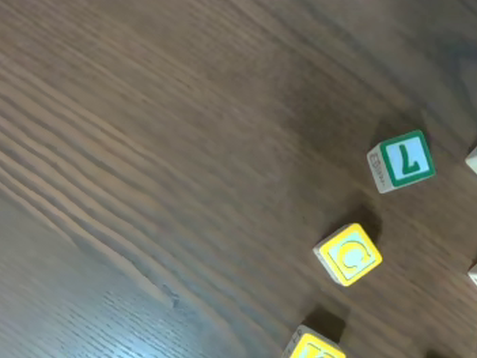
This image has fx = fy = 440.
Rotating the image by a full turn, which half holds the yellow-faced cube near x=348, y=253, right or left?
Right
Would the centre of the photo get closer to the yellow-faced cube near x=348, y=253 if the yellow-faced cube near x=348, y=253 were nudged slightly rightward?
No
